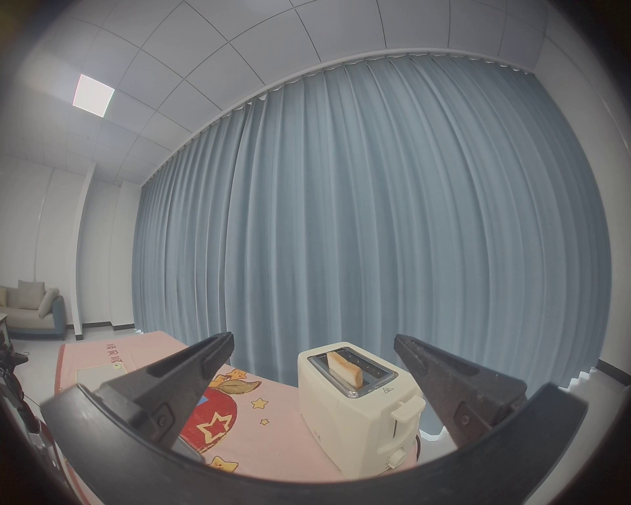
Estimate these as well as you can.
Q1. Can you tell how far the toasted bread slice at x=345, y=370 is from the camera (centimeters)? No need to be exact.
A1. 22 centimeters.

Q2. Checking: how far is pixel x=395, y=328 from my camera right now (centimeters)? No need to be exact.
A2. 77 centimeters.

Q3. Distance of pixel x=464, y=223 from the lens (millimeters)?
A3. 677 millimeters.

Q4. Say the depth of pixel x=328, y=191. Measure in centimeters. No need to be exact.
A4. 96 centimeters.

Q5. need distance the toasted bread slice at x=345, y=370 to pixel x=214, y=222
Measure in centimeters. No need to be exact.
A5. 144 centimeters.

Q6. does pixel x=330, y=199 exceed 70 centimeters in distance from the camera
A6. Yes.

